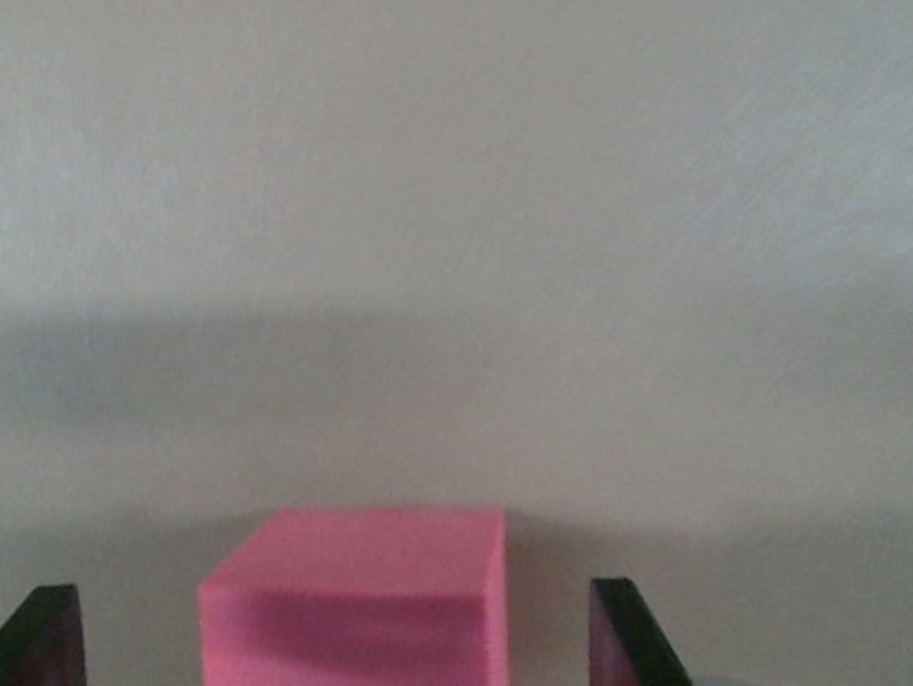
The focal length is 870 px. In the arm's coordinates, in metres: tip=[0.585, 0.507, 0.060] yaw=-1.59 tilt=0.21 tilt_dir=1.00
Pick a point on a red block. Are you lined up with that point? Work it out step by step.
Red block: at (357, 655)
Going straight down, the gripper lands at: (346, 580)
Gap right in the image ≈ 0.003 m
Gap up in the image ≈ -0.014 m
Image right, in the arm's axes = (cos(yaw), sin(yaw)) = (cos(-1.59), sin(-1.59)) = (-0.019, -1.000)
Image up, in the arm's axes = (-sin(yaw), cos(yaw)) = (1.000, -0.019)
Move = gap right × image right + gap up × image up = 0.003 × (-0.019, -1.000) + (-0.014) × (1.000, -0.019) = (-0.014, -0.003) m
Goal = tip + move = (0.585, 0.507) + (-0.014, -0.003) = (0.571, 0.504) m
Length of the move = √((-0.014)² + (-0.003)²) = 0.014 m
Lined up (within 0.02 m)? 0.014 < 0.02, so yes
